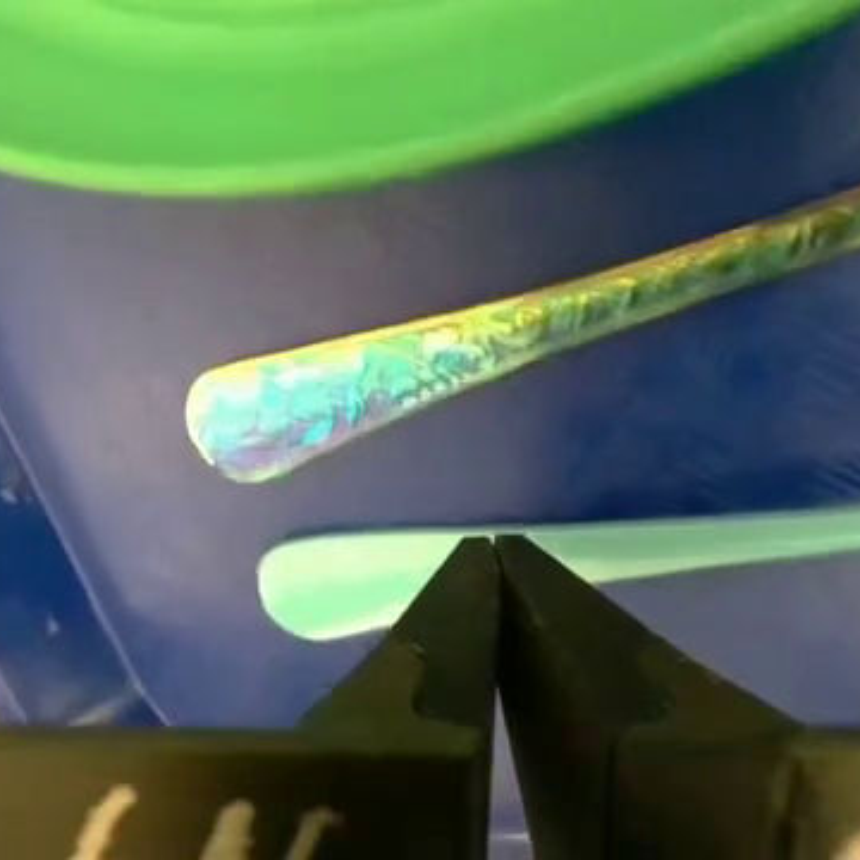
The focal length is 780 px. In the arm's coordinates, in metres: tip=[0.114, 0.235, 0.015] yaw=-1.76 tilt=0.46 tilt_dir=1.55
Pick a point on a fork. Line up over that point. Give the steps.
Fork: pixel (600, 314)
Where the gripper would land: (530, 505)
Error right in the image ≈ 0.008 m
Error up in the image ≈ 0.033 m
Image right, in the arm's axes = (cos(yaw), sin(yaw)) = (cos(-1.76), sin(-1.76)) = (-0.188, -0.982)
Image up, in the arm's axes = (-sin(yaw), cos(yaw)) = (0.982, -0.188)
Move = error right * image right + error up * image up = 0.008 * (-0.188, -0.982) + 0.033 * (0.982, -0.188) = (0.031, -0.014) m
Goal = tip + move = (0.114, 0.235) + (0.031, -0.014) = (0.145, 0.221) m
Distance to move = sqrt(0.031^2 + (-0.014)^2) = 0.034 m
Already lined up (within 0.02 m)? 0.034 >= 0.02, so no
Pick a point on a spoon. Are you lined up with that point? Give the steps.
Spoon: pixel (720, 548)
Where the gripper would land: (530, 505)
Error right in the image ≈ 0.028 m
Error up in the image ≈ 0.000 m
Image right, in the arm's axes = (cos(yaw), sin(yaw)) = (cos(-1.76), sin(-1.76)) = (-0.188, -0.982)
Image up, in the arm's axes = (-sin(yaw), cos(yaw)) = (0.982, -0.188)
Move = error right * image right + error up * image up = 0.028 * (-0.188, -0.982) + 0.000 * (0.982, -0.188) = (-0.005, -0.027) m
Goal = tip + move = (0.114, 0.235) + (-0.005, -0.027) = (0.109, 0.208) m
Distance to move = sqrt((-0.005)^2 + (-0.027)^2) = 0.027 m
Lined up (within 0.02 m)? 0.027 >= 0.02, so no
